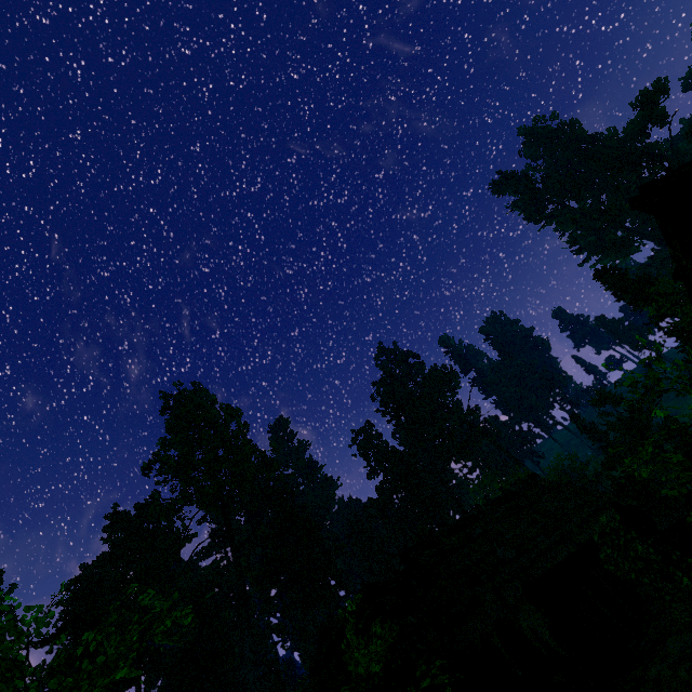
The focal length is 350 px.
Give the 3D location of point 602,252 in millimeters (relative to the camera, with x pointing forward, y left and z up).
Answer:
(73562, -54597, 19885)

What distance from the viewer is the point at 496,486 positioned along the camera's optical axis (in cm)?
2831

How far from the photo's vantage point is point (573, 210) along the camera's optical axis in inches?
2940

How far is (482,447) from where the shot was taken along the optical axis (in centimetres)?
7438

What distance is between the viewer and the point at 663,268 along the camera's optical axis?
2835 inches

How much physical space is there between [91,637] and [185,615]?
238 inches

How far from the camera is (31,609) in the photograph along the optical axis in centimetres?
1597

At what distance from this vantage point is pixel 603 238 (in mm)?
75688

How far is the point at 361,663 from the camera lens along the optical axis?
25.5 feet

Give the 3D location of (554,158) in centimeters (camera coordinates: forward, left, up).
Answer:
(7962, -4790, 4317)

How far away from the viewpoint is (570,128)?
74.1m

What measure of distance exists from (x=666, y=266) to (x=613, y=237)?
530 inches

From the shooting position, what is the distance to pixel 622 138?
67.3 meters

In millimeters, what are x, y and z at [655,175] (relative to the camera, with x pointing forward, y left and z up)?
(65438, -58587, 32208)
